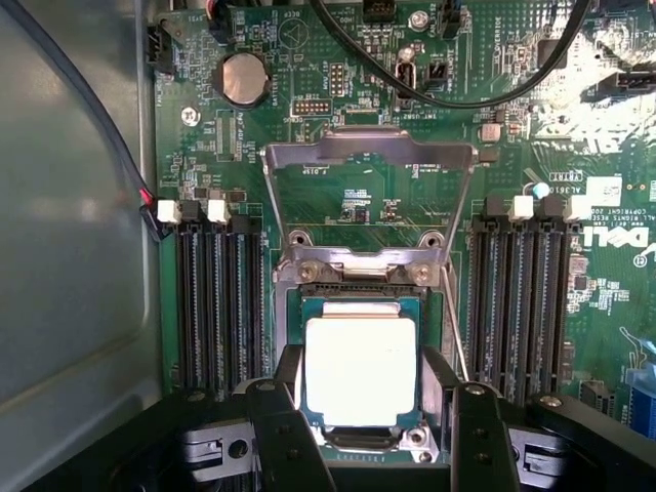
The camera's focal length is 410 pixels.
1. Report the depth value at the spot at (29,255).
a. 19.2 centimeters
b. 32.4 centimeters
c. 11.4 centimeters
c
2. The spot at (507,39): less than 10 centimeters from camera?
a. Yes
b. No
b
3. Give the depth of the spot at (85,310) relative to the camera.
a. 19.7 centimeters
b. 13.8 centimeters
b
4. how far is it the spot at (429,36) to the spot at (29,255)
a. 9.9 centimeters
b. 6.0 centimeters
c. 16.1 centimeters
c
5. What is the distance between the camera and the spot at (644,242)?
a. 7.7 centimeters
b. 16.1 centimeters
b
6. the depth at the spot at (518,22)?
a. 8.7 centimeters
b. 15.8 centimeters
b
7. Say the depth of the spot at (516,64).
a. 16.0 centimeters
b. 8.4 centimeters
c. 30.5 centimeters
a
